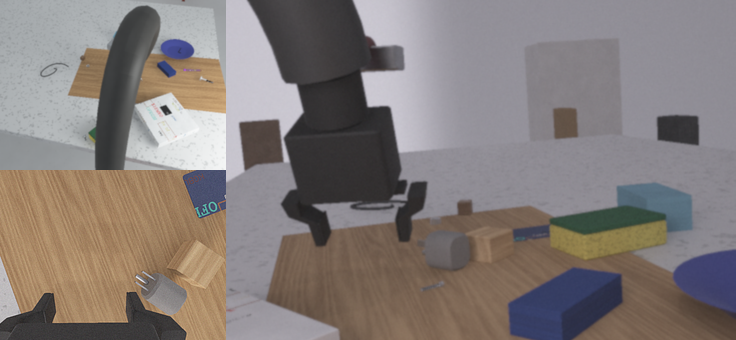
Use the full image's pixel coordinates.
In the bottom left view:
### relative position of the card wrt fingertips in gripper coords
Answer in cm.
14.2 right; 10.2 up; 7.2 forward

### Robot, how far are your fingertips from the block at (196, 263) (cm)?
11.1

